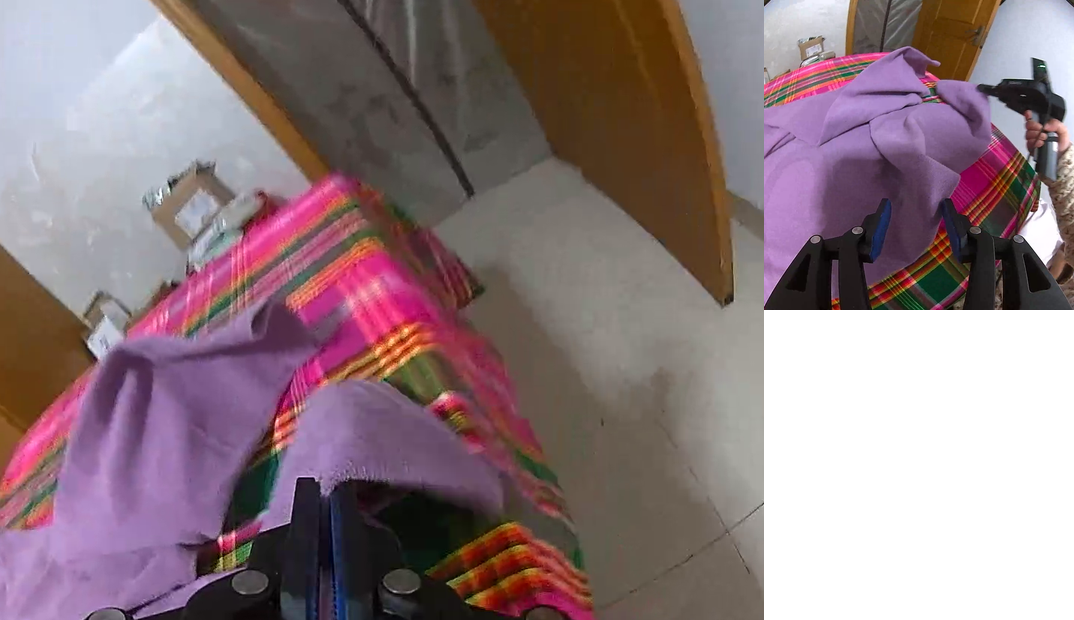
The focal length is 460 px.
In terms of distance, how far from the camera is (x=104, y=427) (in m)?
0.237

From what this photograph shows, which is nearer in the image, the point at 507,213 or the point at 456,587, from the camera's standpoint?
the point at 456,587

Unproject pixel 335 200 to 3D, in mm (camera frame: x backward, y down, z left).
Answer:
(-507, -124, 50)

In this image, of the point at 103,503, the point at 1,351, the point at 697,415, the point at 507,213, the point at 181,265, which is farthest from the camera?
the point at 507,213

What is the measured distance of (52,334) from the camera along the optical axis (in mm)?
1251

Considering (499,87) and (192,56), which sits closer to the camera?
(192,56)

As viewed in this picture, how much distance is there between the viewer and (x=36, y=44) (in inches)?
36.43

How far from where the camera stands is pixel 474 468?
15.3 cm

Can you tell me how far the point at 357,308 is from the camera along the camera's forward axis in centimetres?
31.2

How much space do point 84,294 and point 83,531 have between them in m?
1.463

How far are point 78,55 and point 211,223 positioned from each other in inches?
27.59

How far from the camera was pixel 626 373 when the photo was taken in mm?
919

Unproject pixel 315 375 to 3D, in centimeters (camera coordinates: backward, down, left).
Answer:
(-28.4, 4.1, 4.1)

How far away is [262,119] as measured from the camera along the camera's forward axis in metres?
1.231

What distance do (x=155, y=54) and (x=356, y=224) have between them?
1.102 metres

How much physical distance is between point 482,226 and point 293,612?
65.19 inches

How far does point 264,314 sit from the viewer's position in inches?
9.65

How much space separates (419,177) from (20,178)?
142.6 cm

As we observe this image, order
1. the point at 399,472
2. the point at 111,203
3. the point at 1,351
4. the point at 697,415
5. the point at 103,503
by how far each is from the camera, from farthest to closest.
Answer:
the point at 111,203
the point at 1,351
the point at 697,415
the point at 103,503
the point at 399,472

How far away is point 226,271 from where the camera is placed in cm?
54.7

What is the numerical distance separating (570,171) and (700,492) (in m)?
1.266

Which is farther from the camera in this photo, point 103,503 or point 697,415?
point 697,415

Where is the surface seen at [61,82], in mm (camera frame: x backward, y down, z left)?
(-1013, -735, 920)
